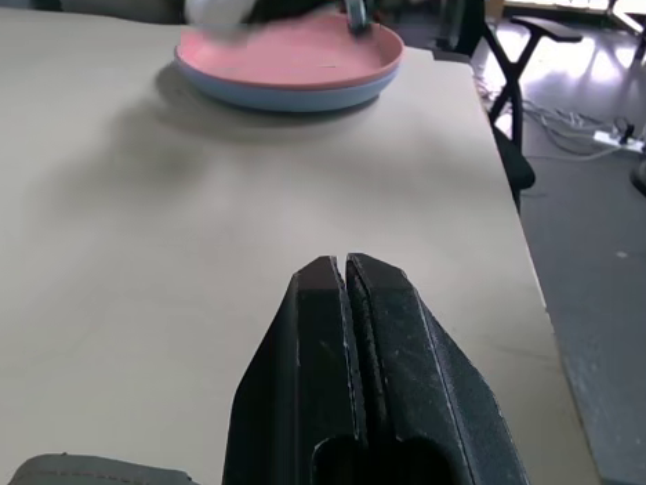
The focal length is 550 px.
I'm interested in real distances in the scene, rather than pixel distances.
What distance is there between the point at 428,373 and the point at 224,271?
0.204 meters

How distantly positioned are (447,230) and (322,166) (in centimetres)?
9.3

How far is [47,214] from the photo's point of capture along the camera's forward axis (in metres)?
0.287

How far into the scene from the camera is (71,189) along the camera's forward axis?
0.308 m

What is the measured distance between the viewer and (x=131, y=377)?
8.09 inches

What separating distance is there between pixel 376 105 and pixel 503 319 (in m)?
0.240

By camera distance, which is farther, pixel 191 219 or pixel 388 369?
pixel 191 219

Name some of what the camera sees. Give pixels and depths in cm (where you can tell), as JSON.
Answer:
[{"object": "blue plate", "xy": [264, 90], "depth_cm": 38.9}, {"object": "pink plate", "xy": [293, 46]}]

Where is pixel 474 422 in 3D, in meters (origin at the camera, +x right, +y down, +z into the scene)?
(0.017, 0.020, 0.064)

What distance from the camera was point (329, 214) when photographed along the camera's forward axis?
30.9 centimetres

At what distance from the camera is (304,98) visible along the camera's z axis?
39.5 cm

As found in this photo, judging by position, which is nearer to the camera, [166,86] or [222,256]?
[222,256]

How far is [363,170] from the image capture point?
35.3 centimetres

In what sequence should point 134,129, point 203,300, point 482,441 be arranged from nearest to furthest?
1. point 482,441
2. point 203,300
3. point 134,129

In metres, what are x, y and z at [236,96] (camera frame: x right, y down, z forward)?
(-0.064, -0.109, 0.399)

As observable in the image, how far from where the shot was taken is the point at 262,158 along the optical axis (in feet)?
1.165

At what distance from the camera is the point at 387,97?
1.502 feet
